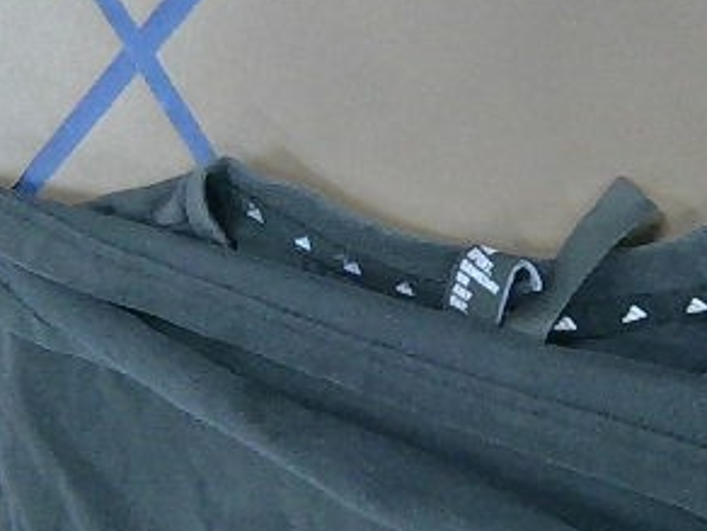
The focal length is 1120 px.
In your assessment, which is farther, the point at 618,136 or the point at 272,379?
the point at 272,379

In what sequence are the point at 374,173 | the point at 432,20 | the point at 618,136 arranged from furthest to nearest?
the point at 374,173 > the point at 432,20 > the point at 618,136

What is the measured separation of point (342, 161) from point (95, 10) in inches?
4.49

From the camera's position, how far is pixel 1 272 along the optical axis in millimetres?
463

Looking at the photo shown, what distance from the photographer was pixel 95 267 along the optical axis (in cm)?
42.8

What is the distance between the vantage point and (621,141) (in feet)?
0.969

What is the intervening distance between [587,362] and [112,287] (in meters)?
0.191

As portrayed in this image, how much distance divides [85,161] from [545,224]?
7.56 inches

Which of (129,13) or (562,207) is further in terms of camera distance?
(129,13)

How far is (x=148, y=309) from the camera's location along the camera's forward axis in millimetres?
417

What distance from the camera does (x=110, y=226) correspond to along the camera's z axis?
421 millimetres

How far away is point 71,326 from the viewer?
1.434ft

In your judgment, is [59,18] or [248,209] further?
[59,18]

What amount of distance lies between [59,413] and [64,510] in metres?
0.052

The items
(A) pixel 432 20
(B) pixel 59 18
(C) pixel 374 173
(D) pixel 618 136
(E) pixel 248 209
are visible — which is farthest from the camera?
(B) pixel 59 18

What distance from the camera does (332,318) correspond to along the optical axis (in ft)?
1.213

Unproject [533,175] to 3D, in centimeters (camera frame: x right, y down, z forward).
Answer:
(5.0, -2.5, 31.3)

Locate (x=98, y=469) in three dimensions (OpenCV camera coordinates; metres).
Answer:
(-0.109, 0.087, 0.476)

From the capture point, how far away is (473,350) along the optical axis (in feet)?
1.117

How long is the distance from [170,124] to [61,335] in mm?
109

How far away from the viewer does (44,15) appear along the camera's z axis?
1.376 feet

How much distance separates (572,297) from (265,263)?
11.5 centimetres

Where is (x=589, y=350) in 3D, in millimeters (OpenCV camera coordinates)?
(68, 24, 317)
